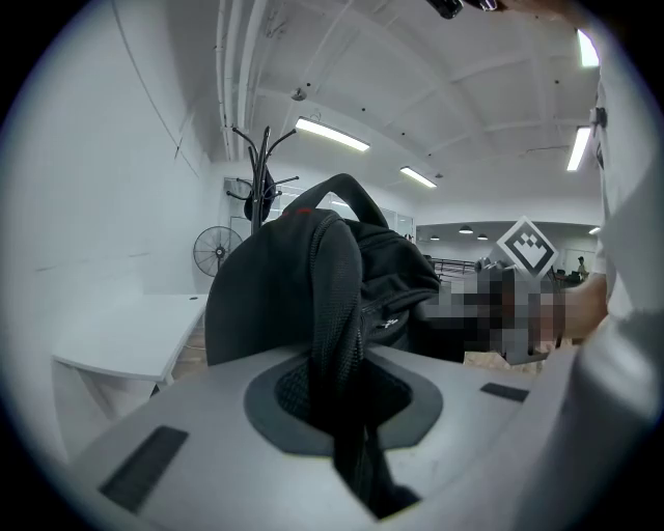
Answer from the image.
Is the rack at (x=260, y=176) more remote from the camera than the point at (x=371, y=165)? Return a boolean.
false
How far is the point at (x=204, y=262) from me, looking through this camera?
I'd say 2.07 metres.
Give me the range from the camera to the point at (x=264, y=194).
Roughly 0.65 metres.
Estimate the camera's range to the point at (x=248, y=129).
It's 1.56 metres away.
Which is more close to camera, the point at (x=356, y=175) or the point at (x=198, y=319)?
The nearer one is the point at (x=198, y=319).
